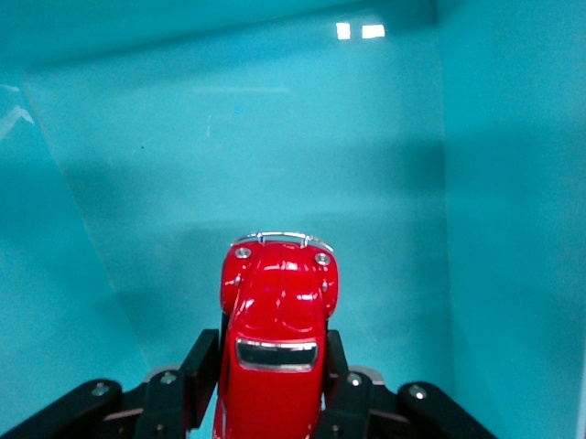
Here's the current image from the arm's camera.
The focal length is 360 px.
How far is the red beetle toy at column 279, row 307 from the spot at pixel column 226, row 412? around 3.9 cm
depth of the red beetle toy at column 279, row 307 around 12.4 cm
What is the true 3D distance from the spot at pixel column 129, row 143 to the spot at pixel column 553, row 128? around 17.1 cm
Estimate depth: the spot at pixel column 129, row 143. around 16.8 cm
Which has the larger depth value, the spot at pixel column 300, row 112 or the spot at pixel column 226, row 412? the spot at pixel column 300, row 112
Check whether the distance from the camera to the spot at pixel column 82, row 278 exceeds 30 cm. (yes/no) no
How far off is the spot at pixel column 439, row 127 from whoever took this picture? around 17.8 cm
